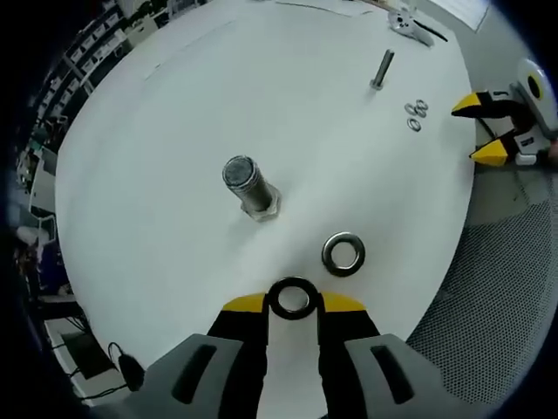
Quick one: the spot at [204, 222] or the spot at [251, 301], which is farther out from the camera? the spot at [204, 222]
Okay, the spot at [187, 141] versus the spot at [403, 264]: which one's closer to the camera? the spot at [403, 264]
Check whether the distance from the camera to the spot at [399, 196] exceeds 22 cm. Reply YES or NO. NO
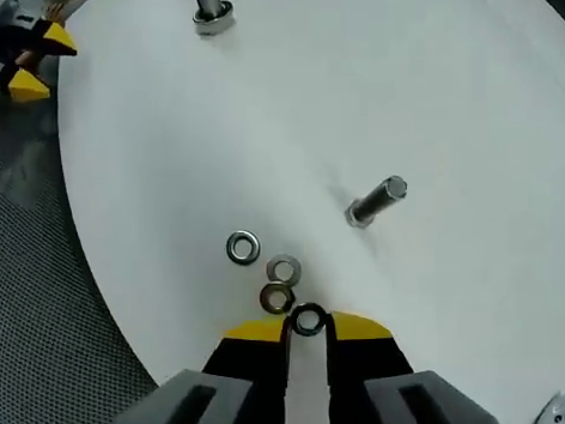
Check whether the distance from the camera to the spot at [365, 250] exceeds 6.9 cm. Reply YES or NO. YES
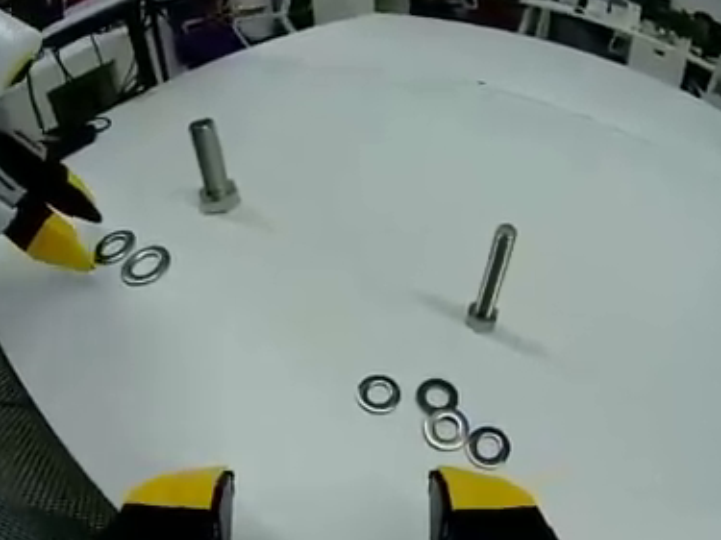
Check whether the distance from the camera to the spot at [143, 196] exceeds 70 cm. Reply YES or NO. NO
